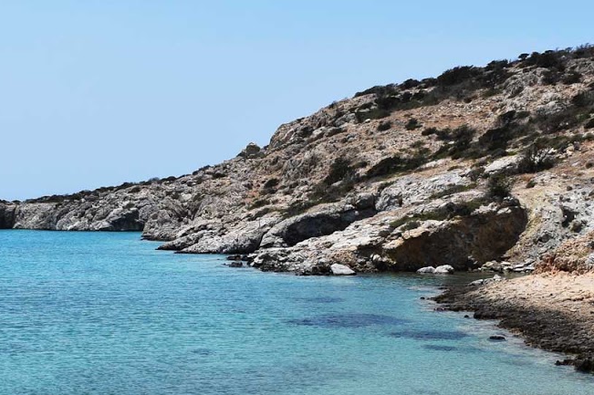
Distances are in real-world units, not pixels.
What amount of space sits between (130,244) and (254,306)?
44.5 metres

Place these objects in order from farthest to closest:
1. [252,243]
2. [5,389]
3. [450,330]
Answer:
[252,243] → [450,330] → [5,389]

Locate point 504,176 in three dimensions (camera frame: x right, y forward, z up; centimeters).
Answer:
(1080, 5081, 95)

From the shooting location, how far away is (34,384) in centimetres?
1954

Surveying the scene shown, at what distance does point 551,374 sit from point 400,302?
13.7 m

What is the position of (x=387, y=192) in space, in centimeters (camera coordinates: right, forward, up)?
(506, 5397, 20)

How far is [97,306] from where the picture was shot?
34.2 meters

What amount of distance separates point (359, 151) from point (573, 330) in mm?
39761

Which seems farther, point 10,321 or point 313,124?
point 313,124

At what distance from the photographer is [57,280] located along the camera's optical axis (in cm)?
4606

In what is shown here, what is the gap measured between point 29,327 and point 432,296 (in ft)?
53.1

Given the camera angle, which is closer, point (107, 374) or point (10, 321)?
point (107, 374)

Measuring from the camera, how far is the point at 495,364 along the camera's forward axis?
22677 millimetres

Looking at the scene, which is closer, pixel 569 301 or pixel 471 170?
pixel 569 301

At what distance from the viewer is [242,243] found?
60.8 m

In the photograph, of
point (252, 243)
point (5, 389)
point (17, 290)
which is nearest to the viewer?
point (5, 389)

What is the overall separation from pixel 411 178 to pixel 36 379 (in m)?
37.1

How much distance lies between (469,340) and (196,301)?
12.8 meters

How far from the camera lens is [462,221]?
46591 mm

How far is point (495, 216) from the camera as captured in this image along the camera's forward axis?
152 ft

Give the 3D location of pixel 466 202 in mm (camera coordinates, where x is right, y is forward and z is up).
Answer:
(8441, 48051, -364)

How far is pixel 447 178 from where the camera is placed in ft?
173

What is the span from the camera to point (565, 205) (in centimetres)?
4490
